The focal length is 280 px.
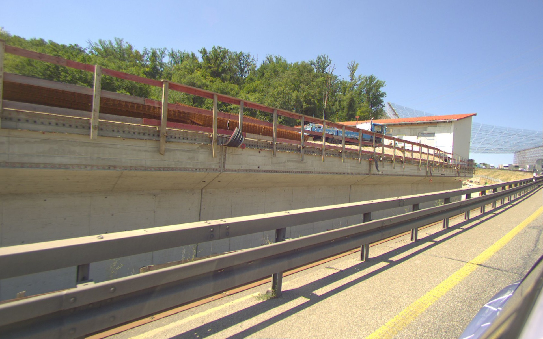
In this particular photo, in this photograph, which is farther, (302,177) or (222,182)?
(302,177)

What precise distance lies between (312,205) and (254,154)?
5530 mm

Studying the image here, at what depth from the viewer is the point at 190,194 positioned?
972cm

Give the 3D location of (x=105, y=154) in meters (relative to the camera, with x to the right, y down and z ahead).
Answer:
(-3.99, -0.28, 6.91)

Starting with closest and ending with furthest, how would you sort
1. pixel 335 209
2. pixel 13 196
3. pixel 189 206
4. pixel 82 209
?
pixel 13 196
pixel 82 209
pixel 189 206
pixel 335 209

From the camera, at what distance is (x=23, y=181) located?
633 cm

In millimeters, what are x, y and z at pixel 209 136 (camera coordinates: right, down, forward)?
(-1854, -888, 8843)

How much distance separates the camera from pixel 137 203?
8.55 m

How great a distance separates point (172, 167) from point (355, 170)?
10.0 m

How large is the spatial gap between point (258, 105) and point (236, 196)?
3507mm

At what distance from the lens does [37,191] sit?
22.7 ft

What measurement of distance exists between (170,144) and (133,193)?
1924 millimetres

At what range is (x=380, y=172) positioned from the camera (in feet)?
51.1

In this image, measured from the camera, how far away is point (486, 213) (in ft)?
31.4

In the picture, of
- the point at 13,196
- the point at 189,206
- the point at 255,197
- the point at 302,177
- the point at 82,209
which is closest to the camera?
the point at 13,196

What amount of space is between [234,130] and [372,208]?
13130 mm

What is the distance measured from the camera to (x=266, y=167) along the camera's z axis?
1056cm

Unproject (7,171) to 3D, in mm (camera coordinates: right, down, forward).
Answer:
(-5411, 106, 5839)

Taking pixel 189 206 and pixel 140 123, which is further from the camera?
pixel 189 206

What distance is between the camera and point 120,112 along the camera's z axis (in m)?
7.66

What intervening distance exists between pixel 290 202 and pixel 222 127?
5038mm

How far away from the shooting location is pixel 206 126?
8622mm
